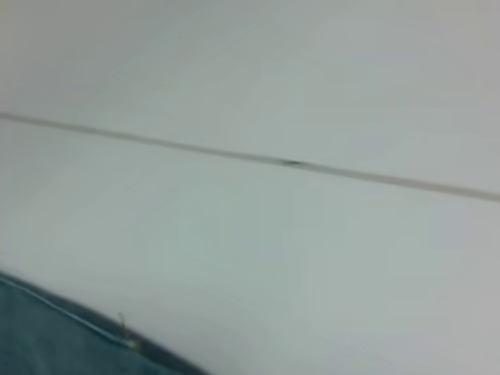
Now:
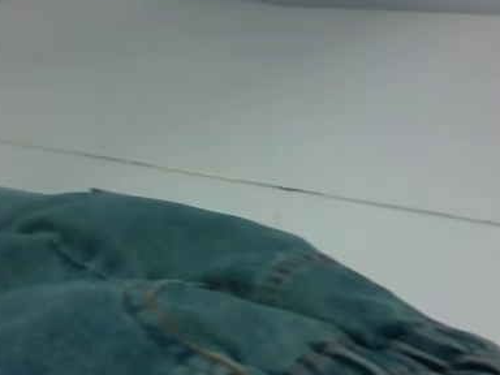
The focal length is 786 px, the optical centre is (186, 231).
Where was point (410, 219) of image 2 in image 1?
[422, 205]
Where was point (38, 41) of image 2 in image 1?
out of view
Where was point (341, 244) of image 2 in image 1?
[348, 263]
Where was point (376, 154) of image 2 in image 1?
[378, 82]
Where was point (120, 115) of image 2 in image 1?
[84, 46]
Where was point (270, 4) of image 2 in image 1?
out of view
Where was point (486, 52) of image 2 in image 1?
out of view
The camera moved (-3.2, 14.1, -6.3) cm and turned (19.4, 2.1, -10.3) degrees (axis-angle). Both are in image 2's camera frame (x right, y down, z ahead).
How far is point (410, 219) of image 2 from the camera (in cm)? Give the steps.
Match in image 1: (422, 205)
Lens distortion: small
Corrected for the turn = (422, 205) rotated by (-19.4, -2.1, 10.3) degrees = (379, 520)
Disparity in y = 520 - 219 = 301 px
Pixels from centre = 520 - 231 = 289 px
Depth = (focal length * move down - pixels from centre * move ahead) / disparity = (786 * 14.1 - 289 * (-6.3)) / 301 = (11082.6 - (-1820.7)) / 301 = 12903.3 / 301 = 42.9 cm
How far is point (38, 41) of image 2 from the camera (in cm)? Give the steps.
Match in image 1: out of view, so can't triangulate
Depth ~ 91.0 cm
